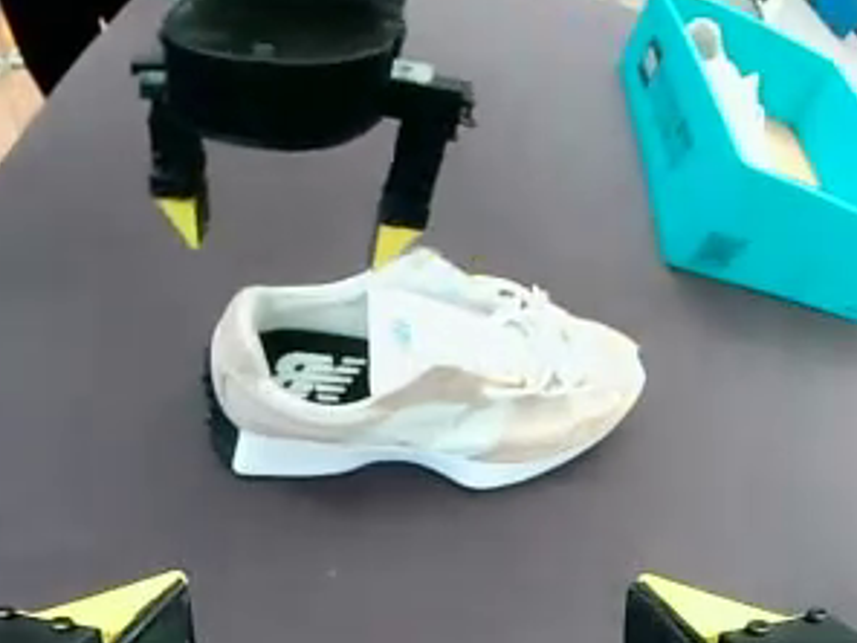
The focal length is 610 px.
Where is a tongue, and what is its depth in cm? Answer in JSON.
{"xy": [418, 334], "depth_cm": 34.5}
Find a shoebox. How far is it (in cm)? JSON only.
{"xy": [838, 238], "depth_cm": 46.1}
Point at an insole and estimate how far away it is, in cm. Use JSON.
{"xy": [322, 369], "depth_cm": 37.4}
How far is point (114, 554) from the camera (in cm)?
33.3
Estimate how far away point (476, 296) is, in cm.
36.1
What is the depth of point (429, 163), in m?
0.242
